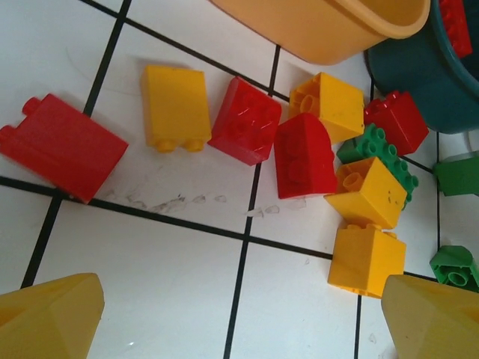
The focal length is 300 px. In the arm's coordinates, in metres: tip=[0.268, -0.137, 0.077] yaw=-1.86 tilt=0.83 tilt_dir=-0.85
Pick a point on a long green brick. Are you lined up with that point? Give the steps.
Long green brick: at (371, 143)
Going straight down, the gripper lands at: (174, 271)
Offset right in the image ≈ 0.130 m
Offset up in the image ≈ 0.082 m
Image right, in the arm's axes = (cos(yaw), sin(yaw)) = (cos(-1.86), sin(-1.86)) = (-0.285, -0.958)
Image up, in the arm's axes = (-sin(yaw), cos(yaw)) = (0.958, -0.285)
Move = offset right × image right + offset up × image up = 0.130 × (-0.285, -0.958) + 0.082 × (0.958, -0.285) = (0.042, -0.148) m
New position = tip + move = (0.268, -0.137) + (0.042, -0.148) = (0.310, -0.285) m
Distance to move = √(0.042² + (-0.148)²) = 0.154 m
Lined up (within 0.02 m)? 0.154 ≥ 0.02, so no
